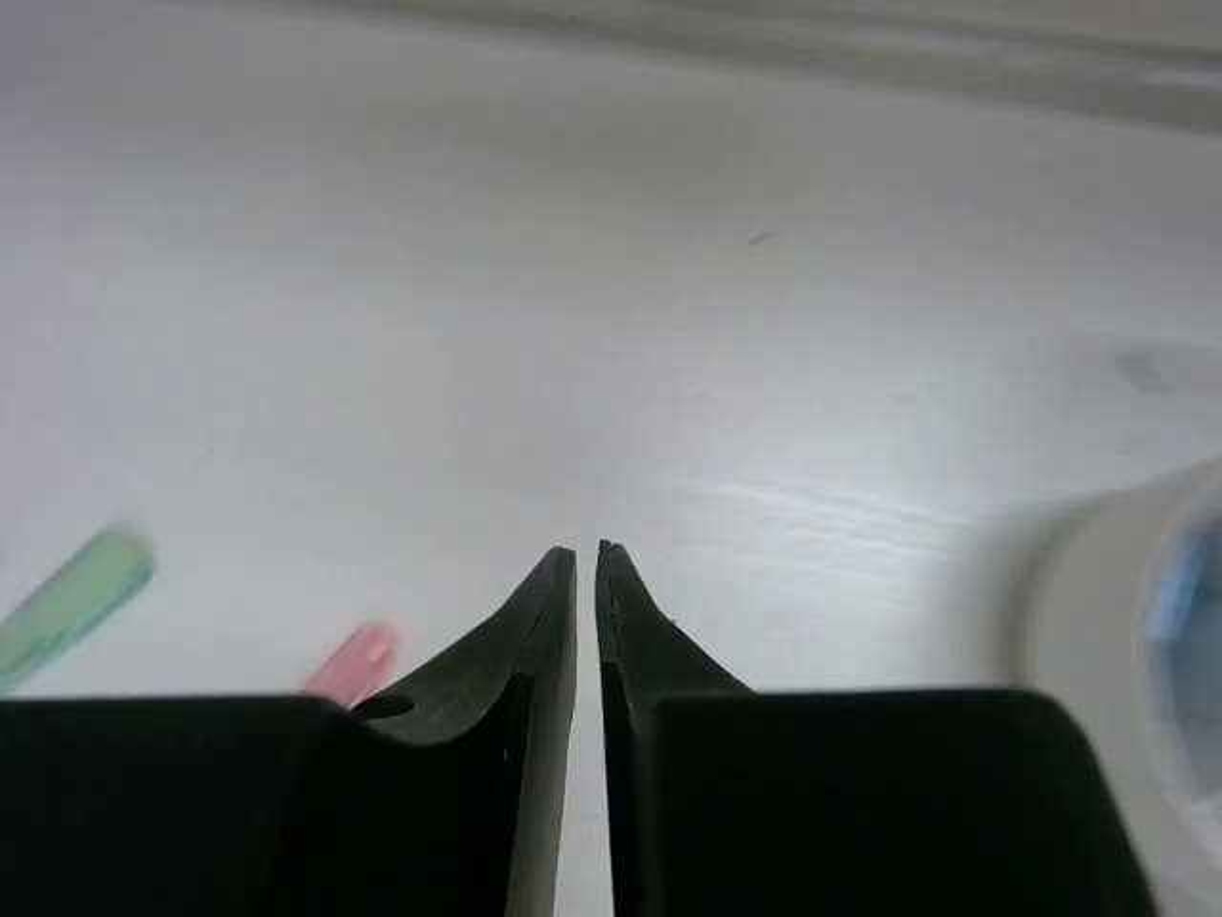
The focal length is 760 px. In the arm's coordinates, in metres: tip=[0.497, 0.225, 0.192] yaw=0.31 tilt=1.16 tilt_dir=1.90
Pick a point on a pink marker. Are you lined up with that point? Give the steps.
Pink marker: pixel (358, 669)
Spot straight below the gripper: (623, 624)
Offset right in the picture ≈ -0.104 m
Offset up in the picture ≈ -0.017 m
Picture right, in the arm's axes = (cos(yaw), sin(yaw)) = (cos(0.31), sin(0.31)) = (0.952, 0.305)
Picture up, in the arm's axes = (-sin(yaw), cos(yaw)) = (-0.305, 0.952)
Move = offset right * picture right + offset up * picture up = -0.104 * (0.952, 0.305) + (-0.017) * (-0.305, 0.952) = (-0.094, -0.048) m
New position = tip + move = (0.497, 0.225) + (-0.094, -0.048) = (0.403, 0.177) m
Length of the move = sqrt((-0.094)^2 + (-0.048)^2) = 0.106 m
Lined up (within 0.02 m)? 0.106 >= 0.02, so no
